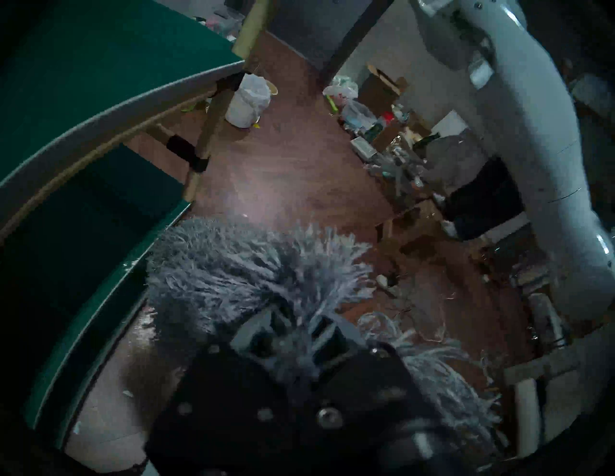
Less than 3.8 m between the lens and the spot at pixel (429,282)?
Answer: Yep.
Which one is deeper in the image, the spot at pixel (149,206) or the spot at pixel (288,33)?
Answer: spot at pixel (288,33)
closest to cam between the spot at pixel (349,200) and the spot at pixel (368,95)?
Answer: spot at pixel (349,200)
